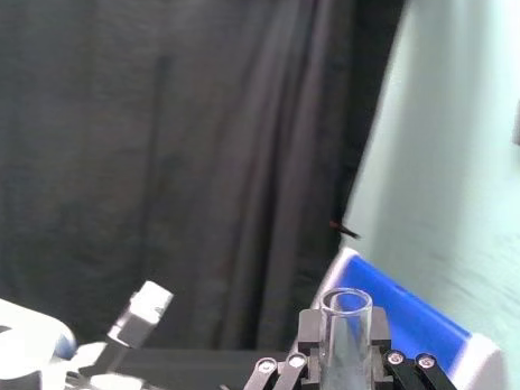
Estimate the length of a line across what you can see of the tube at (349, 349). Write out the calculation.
Actual size ≈ 1.6 cm
Endpoints: (320, 350), (370, 349)
Size in pixels = √((370 − 320)² + (350 − 349)²) = 50 px
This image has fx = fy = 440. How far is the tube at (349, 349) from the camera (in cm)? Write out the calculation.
Depth = focal length × actual size ÷ size in pixels = 440 × 1.6 ÷ 50 = 14.1 cm
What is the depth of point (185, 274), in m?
1.272
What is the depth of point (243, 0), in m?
1.225
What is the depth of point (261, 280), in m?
1.133
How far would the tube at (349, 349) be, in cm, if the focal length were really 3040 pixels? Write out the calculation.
Depth = focal length × actual size ÷ size in pixels = 3040 × 1.6 ÷ 50 = 97.3 cm
